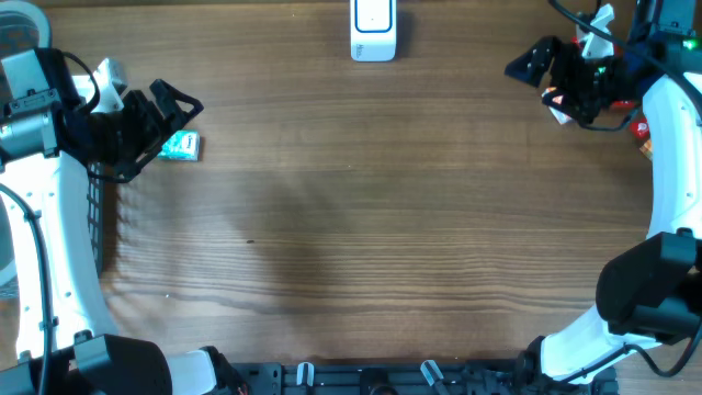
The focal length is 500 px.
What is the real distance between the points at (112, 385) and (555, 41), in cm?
64.0
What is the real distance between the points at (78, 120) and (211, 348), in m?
0.364
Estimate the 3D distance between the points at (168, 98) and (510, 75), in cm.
46.5
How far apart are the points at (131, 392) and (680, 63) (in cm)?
59.6
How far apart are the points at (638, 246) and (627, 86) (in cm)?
23.8
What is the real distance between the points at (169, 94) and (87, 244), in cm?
23.7
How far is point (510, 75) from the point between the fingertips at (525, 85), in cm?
5.8
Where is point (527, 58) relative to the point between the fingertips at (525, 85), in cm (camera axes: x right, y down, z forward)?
-1.9, -2.4, -5.8
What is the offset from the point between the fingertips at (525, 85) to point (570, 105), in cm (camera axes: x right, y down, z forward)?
3.6, 4.5, -7.2
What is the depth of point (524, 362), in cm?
70.2
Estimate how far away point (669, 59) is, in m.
0.498
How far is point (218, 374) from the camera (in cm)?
69.9
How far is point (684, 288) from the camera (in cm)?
46.6
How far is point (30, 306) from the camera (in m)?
0.404
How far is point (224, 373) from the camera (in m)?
0.704
